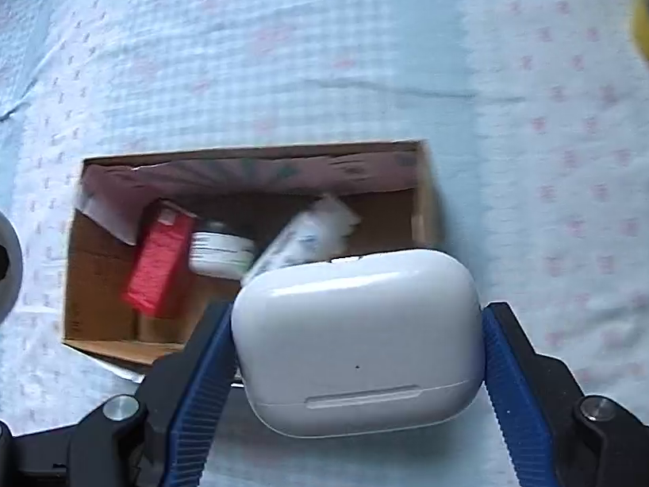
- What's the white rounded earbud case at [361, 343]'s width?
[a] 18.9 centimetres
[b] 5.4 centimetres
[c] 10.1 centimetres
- [b] 5.4 centimetres
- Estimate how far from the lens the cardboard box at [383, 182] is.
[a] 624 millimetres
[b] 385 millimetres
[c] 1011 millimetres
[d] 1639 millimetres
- [b] 385 millimetres
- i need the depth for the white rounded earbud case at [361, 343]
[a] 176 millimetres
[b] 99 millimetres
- [b] 99 millimetres
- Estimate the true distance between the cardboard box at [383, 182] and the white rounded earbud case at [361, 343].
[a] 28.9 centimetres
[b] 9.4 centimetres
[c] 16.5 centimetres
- [a] 28.9 centimetres
